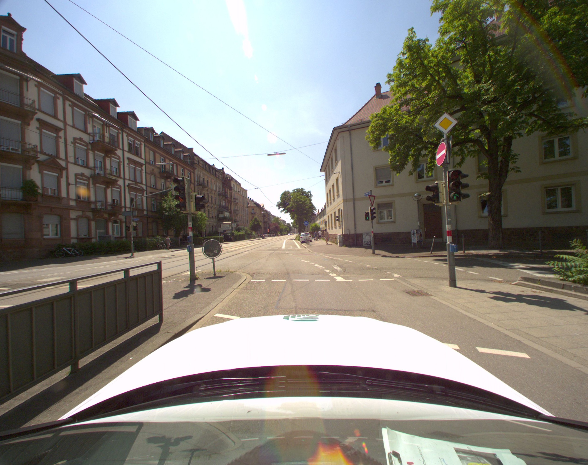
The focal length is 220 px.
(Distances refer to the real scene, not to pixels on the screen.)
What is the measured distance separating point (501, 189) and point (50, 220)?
34041mm

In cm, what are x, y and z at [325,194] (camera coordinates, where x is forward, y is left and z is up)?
(3138, -388, 512)

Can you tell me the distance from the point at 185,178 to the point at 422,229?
14468 millimetres

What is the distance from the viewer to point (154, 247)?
26.9m

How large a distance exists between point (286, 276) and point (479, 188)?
51.4ft

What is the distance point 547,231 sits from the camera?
13.4 meters

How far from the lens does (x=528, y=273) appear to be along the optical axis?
6.82 meters

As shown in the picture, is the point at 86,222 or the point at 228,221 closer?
the point at 86,222

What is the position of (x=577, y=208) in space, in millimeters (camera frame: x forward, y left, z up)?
(12661, -16056, 1280)

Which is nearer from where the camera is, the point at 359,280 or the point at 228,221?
the point at 359,280

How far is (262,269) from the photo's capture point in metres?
9.08

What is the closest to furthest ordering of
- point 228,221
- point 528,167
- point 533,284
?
point 533,284
point 528,167
point 228,221

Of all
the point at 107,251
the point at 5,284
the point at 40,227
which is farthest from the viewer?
the point at 107,251

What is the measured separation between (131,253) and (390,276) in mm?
23407

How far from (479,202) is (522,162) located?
316 cm

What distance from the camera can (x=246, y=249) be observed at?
22.0 metres

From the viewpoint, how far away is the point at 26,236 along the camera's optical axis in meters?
17.9

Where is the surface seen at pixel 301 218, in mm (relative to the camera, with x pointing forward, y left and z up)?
(48939, -826, 2884)

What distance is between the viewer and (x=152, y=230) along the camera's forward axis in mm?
33438

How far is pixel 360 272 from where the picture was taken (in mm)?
8131

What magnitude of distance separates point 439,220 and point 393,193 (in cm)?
393

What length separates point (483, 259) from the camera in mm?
9922

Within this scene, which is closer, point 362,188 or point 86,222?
point 362,188
